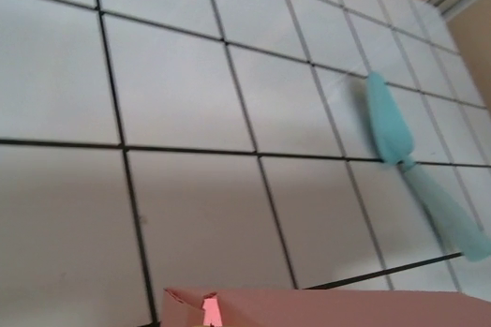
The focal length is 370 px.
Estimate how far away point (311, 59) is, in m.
0.35
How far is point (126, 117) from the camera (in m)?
0.22
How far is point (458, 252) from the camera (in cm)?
36.4
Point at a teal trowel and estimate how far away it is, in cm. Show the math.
Location: (394, 141)
Opposite edges: (367, 96), (476, 260)
Size in the image = sqrt((476 - 367)**2 + (260 - 96)**2) = 197 px
Actual size ~ 18.0 cm
Depth = focal length * actual size / size in the image = 370 * 18.0 / 197 = 33.8 cm
